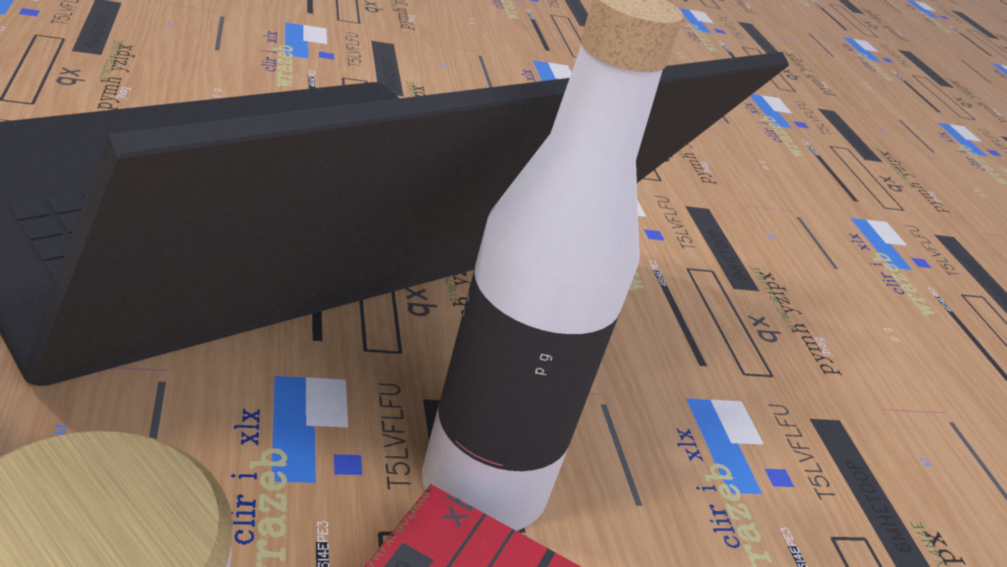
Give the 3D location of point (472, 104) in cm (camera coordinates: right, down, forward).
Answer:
(-1.1, -6.4, 34.0)

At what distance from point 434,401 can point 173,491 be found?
0.727 feet

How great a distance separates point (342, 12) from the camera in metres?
0.856

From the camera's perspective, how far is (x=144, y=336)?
423 mm

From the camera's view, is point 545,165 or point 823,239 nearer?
point 545,165

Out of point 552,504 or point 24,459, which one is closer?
point 24,459

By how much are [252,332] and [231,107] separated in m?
0.221

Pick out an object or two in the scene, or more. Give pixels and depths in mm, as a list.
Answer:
- bottle (552, 276): 337 mm

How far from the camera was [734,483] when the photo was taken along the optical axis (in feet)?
1.568

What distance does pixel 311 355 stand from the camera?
48.2 cm

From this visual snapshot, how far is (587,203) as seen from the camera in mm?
330

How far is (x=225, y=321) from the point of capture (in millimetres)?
456

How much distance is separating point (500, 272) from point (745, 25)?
863 mm

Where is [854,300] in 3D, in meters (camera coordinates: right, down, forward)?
(0.241, 0.012, 0.653)

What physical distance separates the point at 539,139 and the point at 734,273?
0.935 ft

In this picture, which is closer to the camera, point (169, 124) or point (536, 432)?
point (536, 432)

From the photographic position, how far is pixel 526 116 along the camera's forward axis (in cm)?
37.1

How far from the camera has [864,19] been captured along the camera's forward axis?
1249 millimetres
